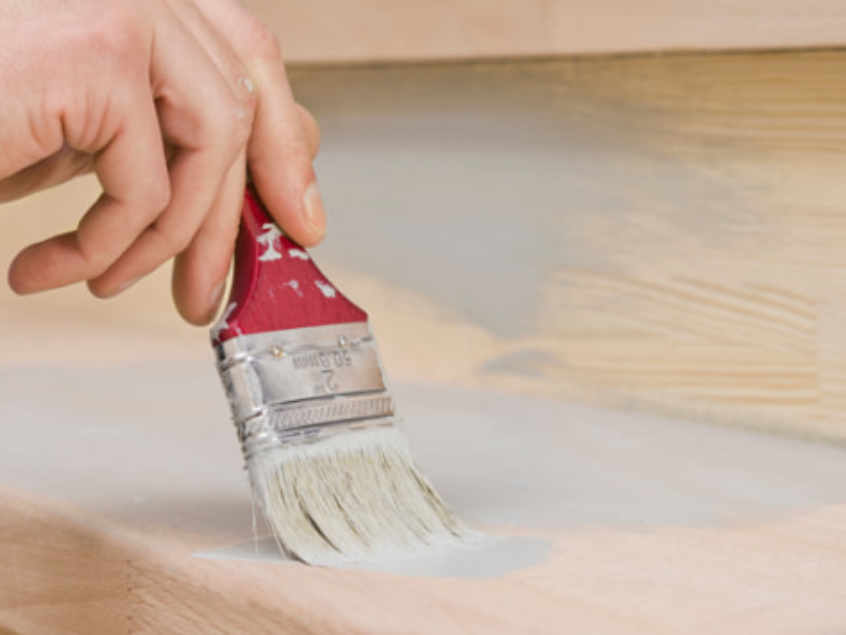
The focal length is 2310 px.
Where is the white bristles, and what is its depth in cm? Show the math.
Location: (351, 498)
Opposite edges: (251, 480), (469, 532)
Apparent span = √((469 − 251)² + (532 − 480)²) = 224 px
Real span ≈ 6.9 cm
Distance from the camera = focal length × real span / apparent span = 2310 × 6.9 / 224 = 71.2 cm
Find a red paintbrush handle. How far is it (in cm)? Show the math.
Location: (276, 283)
Opposite edges: (238, 231), (313, 324)
Apparent span = √((313 − 238)² + (324 − 231)²) = 119 px
Real span ≈ 3.8 cm
Distance from the camera = focal length × real span / apparent span = 2310 × 3.8 / 119 = 73.8 cm
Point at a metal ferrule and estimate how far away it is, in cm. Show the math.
Location: (303, 383)
Opposite edges: (226, 390), (383, 378)
Apparent span = √((383 − 226)² + (390 − 378)²) = 157 px
Real span ≈ 4.9 cm
Distance from the camera = focal length × real span / apparent span = 2310 × 4.9 / 157 = 72.1 cm
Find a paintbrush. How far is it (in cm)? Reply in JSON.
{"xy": [312, 387], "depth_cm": 71.6}
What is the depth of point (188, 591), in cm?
67.9
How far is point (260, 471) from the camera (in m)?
0.70
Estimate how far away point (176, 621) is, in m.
0.69
